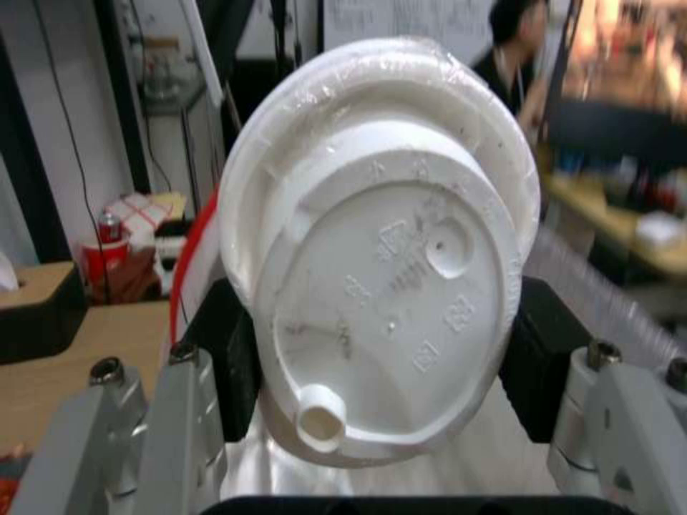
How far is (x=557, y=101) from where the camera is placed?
3.413 feet

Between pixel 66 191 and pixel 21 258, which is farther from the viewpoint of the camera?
pixel 66 191

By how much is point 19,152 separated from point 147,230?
41.4 centimetres

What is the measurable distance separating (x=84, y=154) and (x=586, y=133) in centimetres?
148.7

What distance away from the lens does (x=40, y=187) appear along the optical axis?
2.285ft

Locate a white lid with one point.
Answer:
(380,286)

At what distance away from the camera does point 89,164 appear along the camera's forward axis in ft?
3.360

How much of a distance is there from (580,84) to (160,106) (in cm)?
156.6

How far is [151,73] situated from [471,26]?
198.2 centimetres

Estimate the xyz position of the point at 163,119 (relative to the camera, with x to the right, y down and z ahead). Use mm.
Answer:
(-788, -457, 1506)

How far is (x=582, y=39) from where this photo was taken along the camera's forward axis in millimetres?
991

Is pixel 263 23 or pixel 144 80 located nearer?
pixel 144 80

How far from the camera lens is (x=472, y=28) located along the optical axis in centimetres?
236.0

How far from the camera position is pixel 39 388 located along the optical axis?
51.2 centimetres

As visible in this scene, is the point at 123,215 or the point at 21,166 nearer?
the point at 21,166

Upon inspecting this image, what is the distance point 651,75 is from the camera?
0.957 metres

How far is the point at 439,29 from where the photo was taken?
2322 millimetres

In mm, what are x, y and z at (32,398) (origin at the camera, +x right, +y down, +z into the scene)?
(-450, 150, 499)
